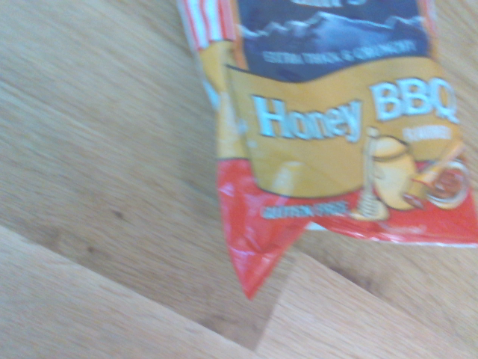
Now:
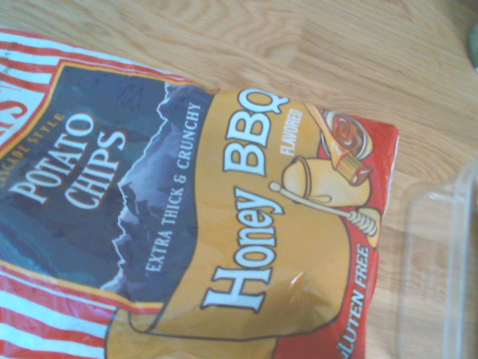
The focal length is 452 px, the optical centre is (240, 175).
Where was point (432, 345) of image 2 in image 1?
out of view
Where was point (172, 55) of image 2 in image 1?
out of view
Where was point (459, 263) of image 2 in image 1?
out of view
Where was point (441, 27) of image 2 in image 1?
out of view
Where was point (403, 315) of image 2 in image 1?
out of view
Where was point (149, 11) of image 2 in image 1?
out of view
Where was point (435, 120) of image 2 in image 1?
out of view
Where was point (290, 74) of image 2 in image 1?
out of view
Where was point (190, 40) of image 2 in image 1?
out of view
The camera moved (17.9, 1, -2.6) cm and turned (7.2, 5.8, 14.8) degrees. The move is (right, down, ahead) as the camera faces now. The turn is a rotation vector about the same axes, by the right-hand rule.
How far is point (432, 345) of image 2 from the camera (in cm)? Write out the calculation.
In image 1: out of view, so can't triangulate
Depth ≈ 35.9 cm
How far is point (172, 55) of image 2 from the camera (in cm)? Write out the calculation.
In image 1: out of view, so can't triangulate
Depth ≈ 32.0 cm
